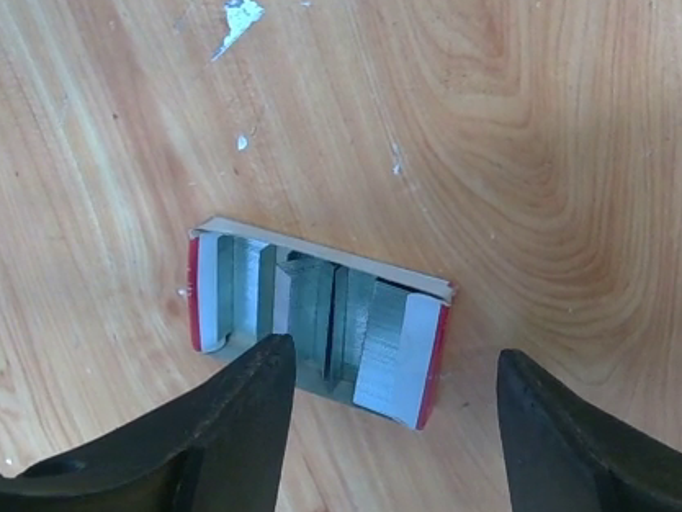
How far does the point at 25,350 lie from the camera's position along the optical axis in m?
0.228

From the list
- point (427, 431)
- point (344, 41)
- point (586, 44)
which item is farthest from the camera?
point (427, 431)

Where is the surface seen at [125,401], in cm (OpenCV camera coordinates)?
(-7.1, 4.8, 21.6)

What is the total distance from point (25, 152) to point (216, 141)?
6.6 cm

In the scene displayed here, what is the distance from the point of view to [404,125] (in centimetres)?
13.9

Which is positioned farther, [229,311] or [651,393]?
[229,311]

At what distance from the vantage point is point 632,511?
58 millimetres

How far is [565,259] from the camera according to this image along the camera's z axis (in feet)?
0.442

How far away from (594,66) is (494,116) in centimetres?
2.2

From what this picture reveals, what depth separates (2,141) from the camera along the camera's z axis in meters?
0.193

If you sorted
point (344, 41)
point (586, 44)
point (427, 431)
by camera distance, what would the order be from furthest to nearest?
point (427, 431) → point (344, 41) → point (586, 44)

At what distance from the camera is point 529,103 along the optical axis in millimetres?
126

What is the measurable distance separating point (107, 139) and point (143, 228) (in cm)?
2.5

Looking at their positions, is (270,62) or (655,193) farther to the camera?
(270,62)

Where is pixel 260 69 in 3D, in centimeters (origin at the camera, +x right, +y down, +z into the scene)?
(-1.8, -4.2, 14.9)

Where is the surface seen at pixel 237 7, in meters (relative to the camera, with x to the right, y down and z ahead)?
(-0.023, -0.055, 0.146)

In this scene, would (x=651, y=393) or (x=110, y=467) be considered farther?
(x=651, y=393)

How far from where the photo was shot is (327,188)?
6.04 inches

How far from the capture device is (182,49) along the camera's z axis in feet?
0.512

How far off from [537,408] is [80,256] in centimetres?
14.9

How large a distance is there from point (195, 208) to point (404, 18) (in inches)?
2.96

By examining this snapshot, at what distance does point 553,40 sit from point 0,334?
205 mm

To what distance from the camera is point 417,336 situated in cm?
14.8
